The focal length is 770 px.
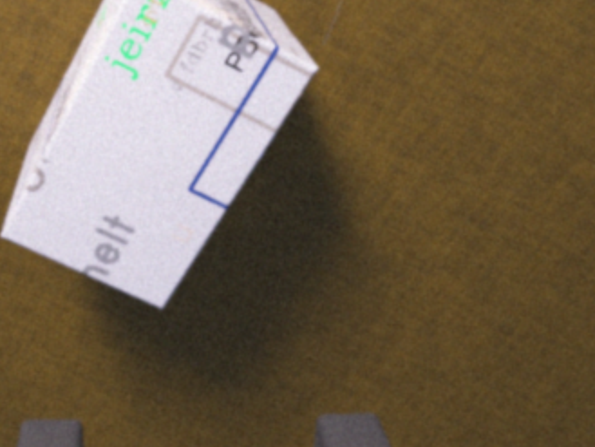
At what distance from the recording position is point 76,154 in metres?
0.201

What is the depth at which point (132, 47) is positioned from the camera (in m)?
0.191

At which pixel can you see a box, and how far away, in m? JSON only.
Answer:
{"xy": [156, 125], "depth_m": 0.202}

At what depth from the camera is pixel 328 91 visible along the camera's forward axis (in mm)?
283

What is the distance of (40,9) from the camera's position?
0.248 meters

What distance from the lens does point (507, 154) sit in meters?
0.309

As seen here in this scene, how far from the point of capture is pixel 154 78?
0.643 ft
